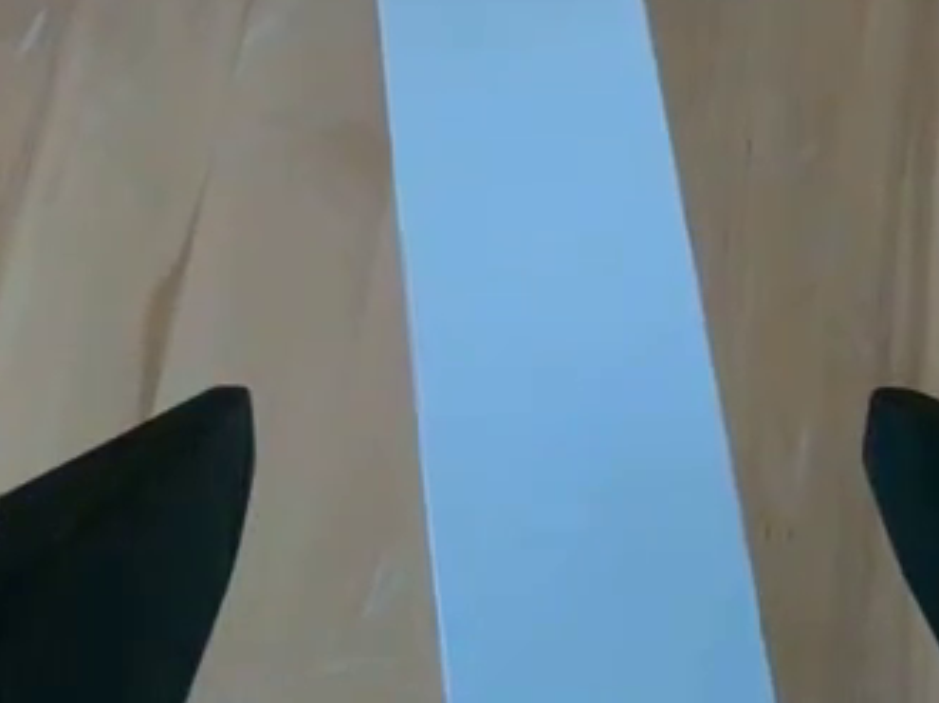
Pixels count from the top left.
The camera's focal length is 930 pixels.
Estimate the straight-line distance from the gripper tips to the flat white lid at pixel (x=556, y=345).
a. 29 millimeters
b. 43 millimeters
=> b
